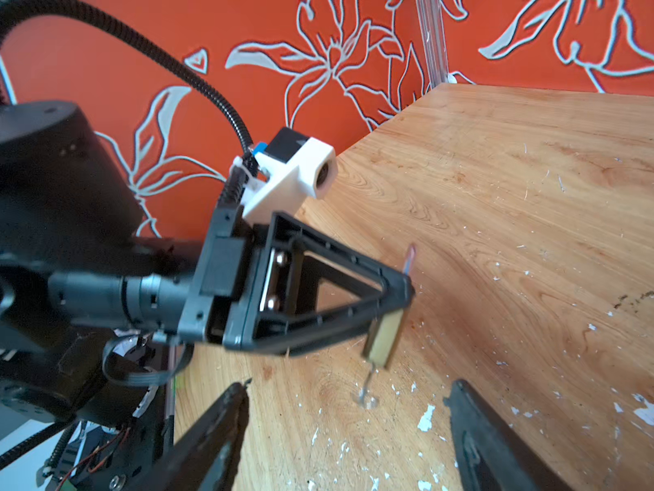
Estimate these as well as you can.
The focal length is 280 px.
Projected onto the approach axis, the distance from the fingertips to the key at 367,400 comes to 98 millimetres.
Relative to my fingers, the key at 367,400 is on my right.
